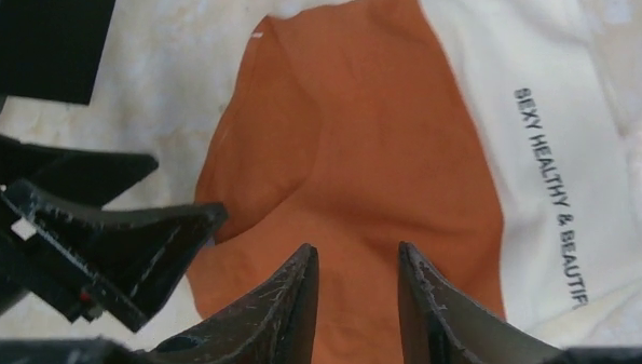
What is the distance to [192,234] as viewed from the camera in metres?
0.284

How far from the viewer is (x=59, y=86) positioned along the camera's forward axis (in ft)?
1.189

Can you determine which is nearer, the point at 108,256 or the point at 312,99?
the point at 108,256

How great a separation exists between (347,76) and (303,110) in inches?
1.45

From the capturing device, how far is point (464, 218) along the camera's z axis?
25.6 centimetres

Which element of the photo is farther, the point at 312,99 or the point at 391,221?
the point at 312,99

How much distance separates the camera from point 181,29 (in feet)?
1.121

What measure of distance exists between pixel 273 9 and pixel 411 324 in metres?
0.255

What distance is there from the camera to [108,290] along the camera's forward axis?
24.2cm

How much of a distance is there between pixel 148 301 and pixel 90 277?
38 millimetres

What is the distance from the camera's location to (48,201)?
211 mm

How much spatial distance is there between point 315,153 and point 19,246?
160 millimetres

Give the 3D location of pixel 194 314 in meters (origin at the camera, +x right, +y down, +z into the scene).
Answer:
(-0.090, 0.096, 0.347)

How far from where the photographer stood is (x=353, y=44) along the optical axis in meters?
0.281

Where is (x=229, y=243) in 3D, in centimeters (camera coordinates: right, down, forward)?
(-6.0, 4.1, 32.1)

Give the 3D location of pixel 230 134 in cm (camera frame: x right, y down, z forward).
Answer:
(-6.0, -3.2, 32.6)

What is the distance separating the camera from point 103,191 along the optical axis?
33.0 centimetres

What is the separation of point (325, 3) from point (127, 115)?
0.177 m

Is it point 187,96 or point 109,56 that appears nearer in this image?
point 187,96

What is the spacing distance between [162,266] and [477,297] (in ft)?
0.585

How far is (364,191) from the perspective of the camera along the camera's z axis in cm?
28.2

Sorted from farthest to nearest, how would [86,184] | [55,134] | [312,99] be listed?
[55,134] > [86,184] > [312,99]

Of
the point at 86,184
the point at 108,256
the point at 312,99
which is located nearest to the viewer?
the point at 108,256
